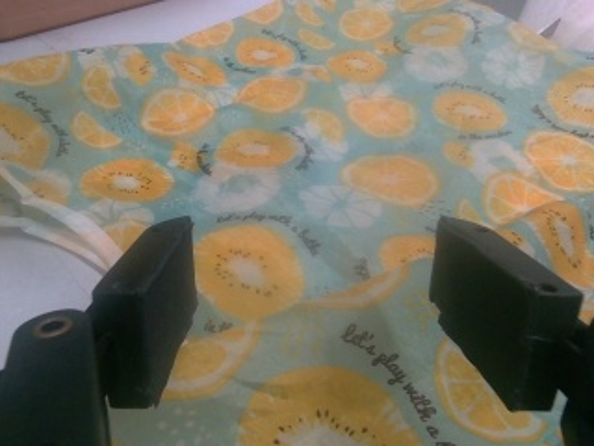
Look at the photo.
From where the picture was taken, the cloth located at (329,251) is about 18 centimeters away.
The depth gap between the surface at (156,145) and the farther surface at (494,99) is 4 centimeters.
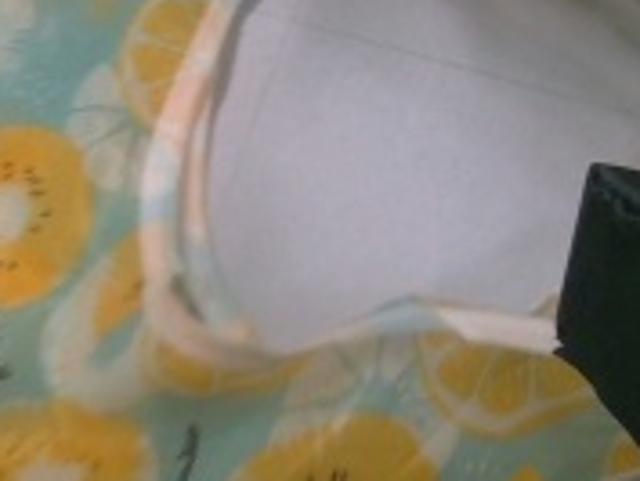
From where the picture was taken, the surface at (406,168) is about 21 centimeters away.
